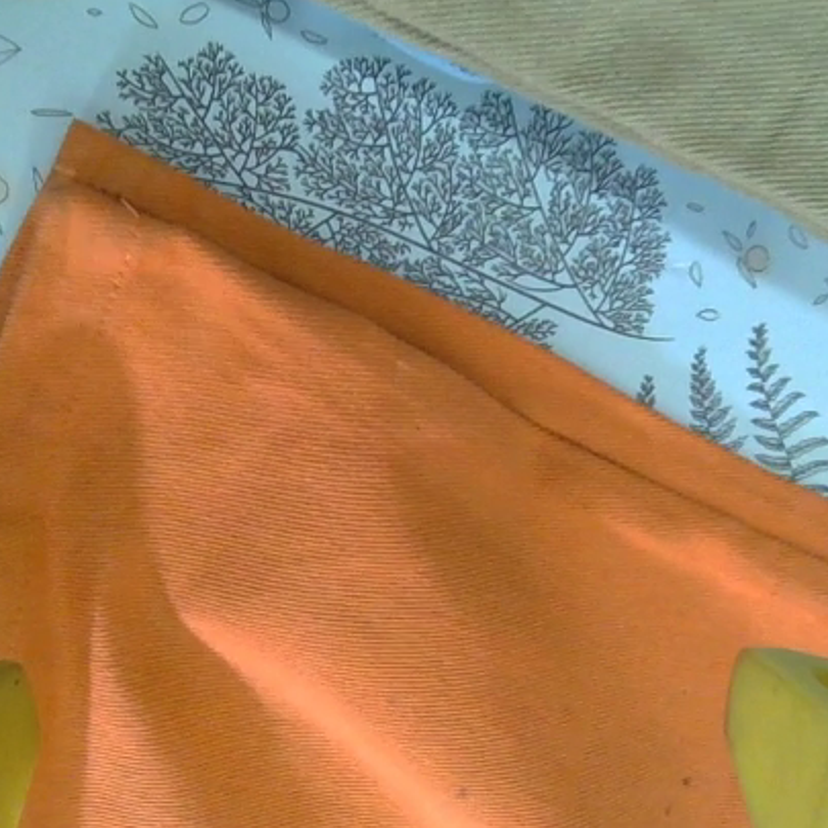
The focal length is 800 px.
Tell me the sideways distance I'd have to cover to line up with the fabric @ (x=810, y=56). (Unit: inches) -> 3 in right
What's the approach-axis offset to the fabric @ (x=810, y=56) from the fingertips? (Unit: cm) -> 8 cm
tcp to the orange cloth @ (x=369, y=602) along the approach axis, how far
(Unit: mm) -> 93 mm
